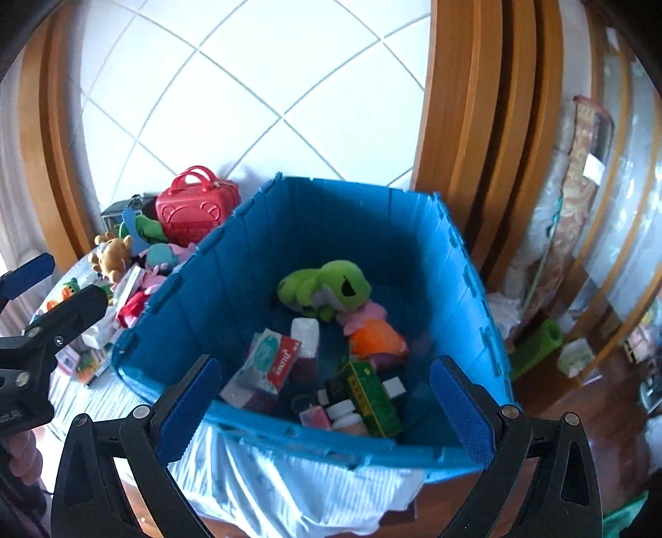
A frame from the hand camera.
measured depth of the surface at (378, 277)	69.8 cm
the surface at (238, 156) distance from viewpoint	74.5 cm
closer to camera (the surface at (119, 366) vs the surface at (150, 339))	the surface at (119, 366)
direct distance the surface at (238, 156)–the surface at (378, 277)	60.2 cm
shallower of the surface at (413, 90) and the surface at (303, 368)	the surface at (303, 368)
